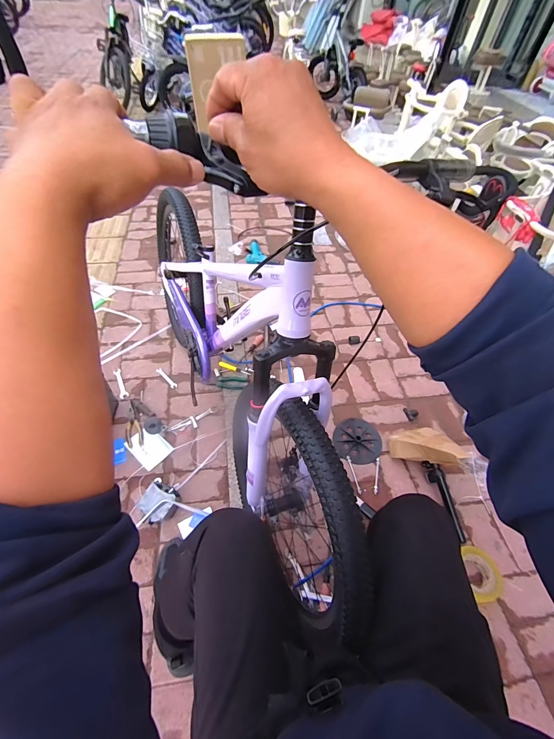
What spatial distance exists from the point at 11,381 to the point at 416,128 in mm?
2251

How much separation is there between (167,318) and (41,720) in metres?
1.453

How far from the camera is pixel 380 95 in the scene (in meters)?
2.068

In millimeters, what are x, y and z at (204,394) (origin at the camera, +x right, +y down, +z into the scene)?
(-271, 94, 1224)

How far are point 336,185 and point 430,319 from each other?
0.389 feet

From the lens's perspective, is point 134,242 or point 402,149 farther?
point 134,242

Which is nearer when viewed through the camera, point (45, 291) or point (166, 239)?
point (45, 291)

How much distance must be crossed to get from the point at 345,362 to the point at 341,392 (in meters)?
0.156

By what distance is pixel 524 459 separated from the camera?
0.219 m

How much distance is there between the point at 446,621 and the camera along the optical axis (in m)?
0.474

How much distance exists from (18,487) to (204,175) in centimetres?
26.9

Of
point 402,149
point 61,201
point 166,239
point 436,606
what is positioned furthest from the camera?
point 402,149

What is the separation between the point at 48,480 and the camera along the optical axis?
0.163m

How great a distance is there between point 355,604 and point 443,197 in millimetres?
592

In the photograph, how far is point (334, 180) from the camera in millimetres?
238

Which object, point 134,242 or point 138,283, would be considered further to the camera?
point 134,242

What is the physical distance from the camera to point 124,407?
117.7 centimetres

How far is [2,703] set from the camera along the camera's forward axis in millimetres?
120

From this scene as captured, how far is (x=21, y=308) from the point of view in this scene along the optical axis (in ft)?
0.562

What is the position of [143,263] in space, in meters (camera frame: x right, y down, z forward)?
(-0.710, -0.561, 1.738)

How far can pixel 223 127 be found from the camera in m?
0.284

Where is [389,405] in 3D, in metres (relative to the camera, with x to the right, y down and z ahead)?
(0.427, 0.135, 1.239)

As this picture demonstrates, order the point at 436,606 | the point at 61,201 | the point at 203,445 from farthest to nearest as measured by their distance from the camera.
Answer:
the point at 203,445 > the point at 436,606 > the point at 61,201
